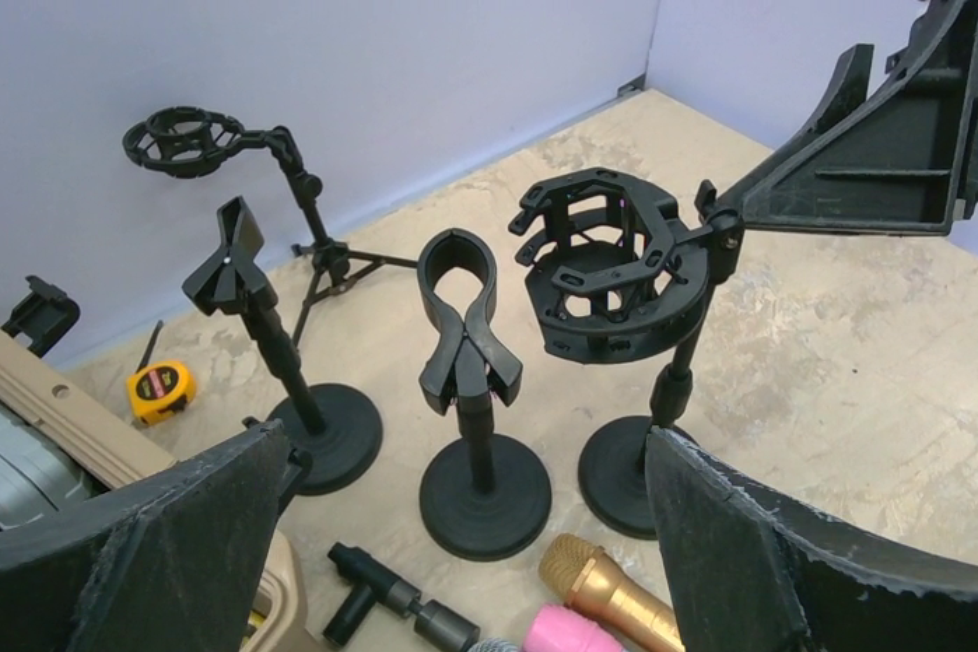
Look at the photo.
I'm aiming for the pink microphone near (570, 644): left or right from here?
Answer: Easy: right.
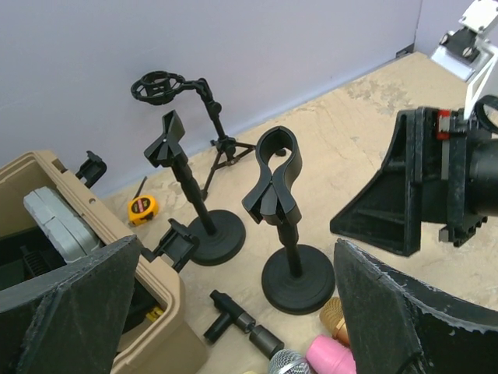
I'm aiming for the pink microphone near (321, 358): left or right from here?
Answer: Easy: right.
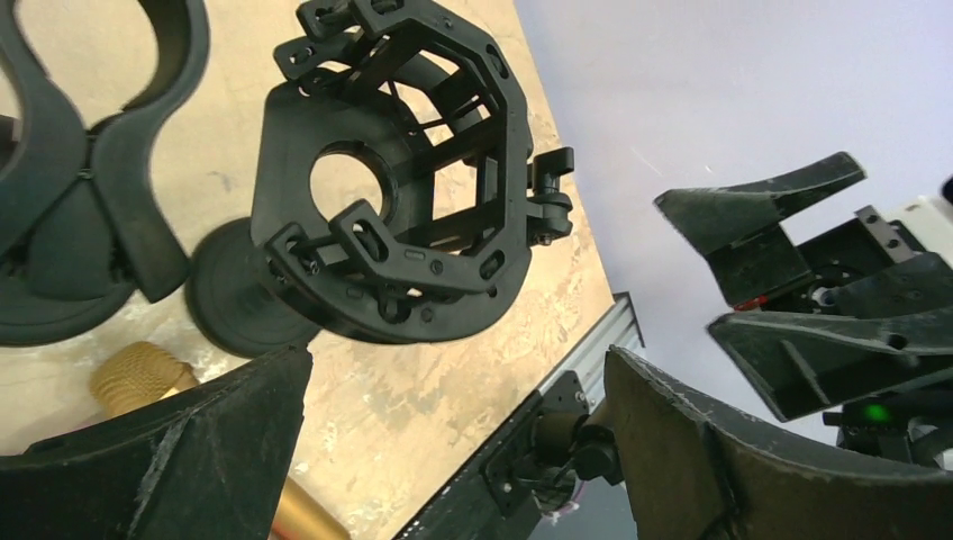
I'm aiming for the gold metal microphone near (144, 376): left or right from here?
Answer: Easy: left.
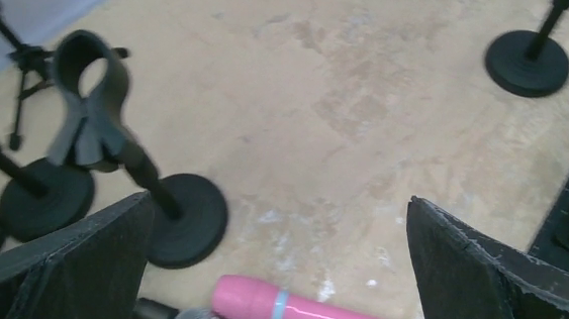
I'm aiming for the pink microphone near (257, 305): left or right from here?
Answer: Easy: left.
